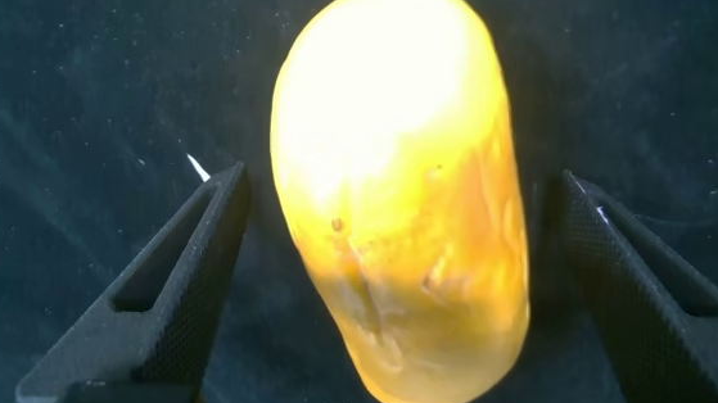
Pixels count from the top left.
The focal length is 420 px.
What depth does the camera see the point at 8,257 at?

about 16.8 centimetres

checking depth order, the point at 561,10 or the point at 343,152 nearer the camera?

the point at 343,152

The point at 705,338 or the point at 90,266, farther from camera?

the point at 90,266

i need the depth for the point at 357,51

about 8.1 centimetres

